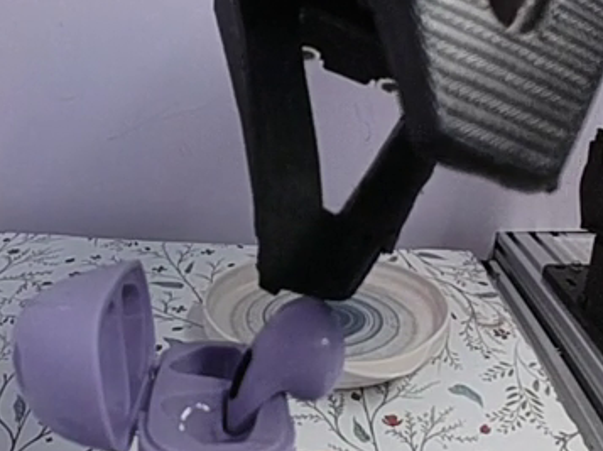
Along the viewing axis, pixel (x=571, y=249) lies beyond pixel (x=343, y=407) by 26 centimetres.
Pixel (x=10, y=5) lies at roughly 57 centimetres from the camera.
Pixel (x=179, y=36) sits 58 centimetres from the camera.
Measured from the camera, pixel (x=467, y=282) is 52 centimetres away.
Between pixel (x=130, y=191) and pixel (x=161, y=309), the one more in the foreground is pixel (x=161, y=309).
